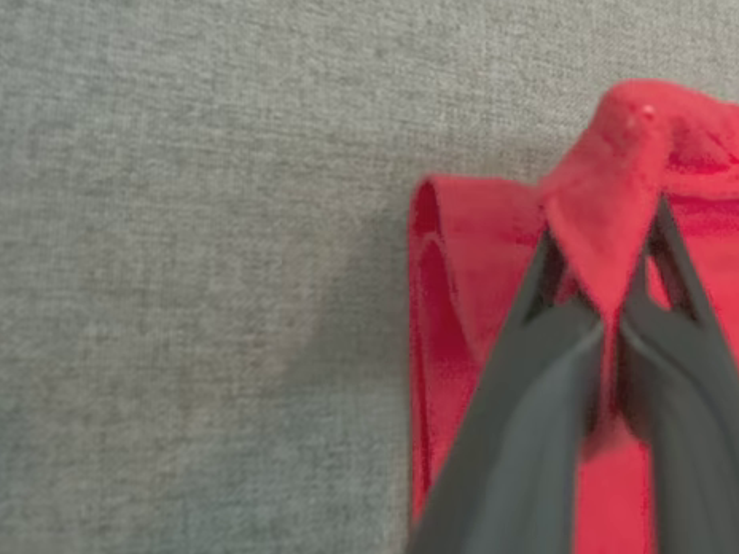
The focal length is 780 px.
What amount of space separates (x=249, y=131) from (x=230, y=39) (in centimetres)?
1.6

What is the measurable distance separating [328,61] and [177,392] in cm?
6.1

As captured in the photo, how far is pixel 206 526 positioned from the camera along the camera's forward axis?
135 mm

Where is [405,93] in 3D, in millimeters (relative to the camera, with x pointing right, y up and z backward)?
(6, 35, -149)

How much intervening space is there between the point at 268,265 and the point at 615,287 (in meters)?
0.073

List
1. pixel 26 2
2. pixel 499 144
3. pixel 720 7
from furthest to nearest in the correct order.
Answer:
pixel 720 7
pixel 499 144
pixel 26 2

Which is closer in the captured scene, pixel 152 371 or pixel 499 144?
pixel 152 371

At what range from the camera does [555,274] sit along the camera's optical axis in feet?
0.284

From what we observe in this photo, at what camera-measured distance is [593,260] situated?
0.082 m

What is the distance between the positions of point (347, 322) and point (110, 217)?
4.1 centimetres

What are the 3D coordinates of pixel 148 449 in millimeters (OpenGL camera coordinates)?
(-32, -25, -133)

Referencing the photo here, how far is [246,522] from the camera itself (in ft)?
0.448

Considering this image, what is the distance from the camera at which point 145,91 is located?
0.442 feet

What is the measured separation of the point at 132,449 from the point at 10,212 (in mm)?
39

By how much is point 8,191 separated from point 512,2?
3.81 inches

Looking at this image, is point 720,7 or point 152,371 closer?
point 152,371

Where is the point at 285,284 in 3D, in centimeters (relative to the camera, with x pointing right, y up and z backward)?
(-1.3, -0.1, -14.0)

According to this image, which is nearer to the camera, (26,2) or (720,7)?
(26,2)

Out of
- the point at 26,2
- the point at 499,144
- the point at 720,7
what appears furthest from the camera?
the point at 720,7

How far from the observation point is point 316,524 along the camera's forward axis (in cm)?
14.0

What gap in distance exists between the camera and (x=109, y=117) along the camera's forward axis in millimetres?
133

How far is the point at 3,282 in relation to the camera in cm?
12.8

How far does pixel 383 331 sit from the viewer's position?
0.476 ft
